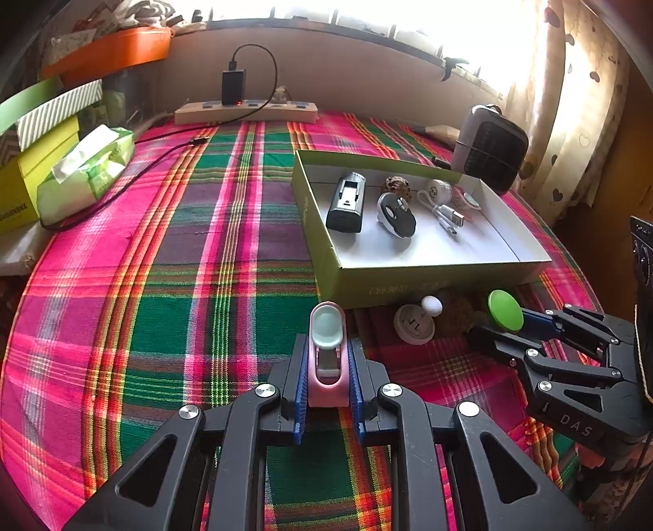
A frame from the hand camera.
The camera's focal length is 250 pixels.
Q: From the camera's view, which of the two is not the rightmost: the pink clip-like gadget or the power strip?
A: the power strip
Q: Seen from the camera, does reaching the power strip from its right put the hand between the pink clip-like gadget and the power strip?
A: yes
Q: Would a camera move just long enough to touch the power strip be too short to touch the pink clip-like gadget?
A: no
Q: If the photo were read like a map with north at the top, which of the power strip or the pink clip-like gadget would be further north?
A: the power strip
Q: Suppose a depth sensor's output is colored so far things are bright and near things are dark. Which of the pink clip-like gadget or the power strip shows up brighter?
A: the power strip
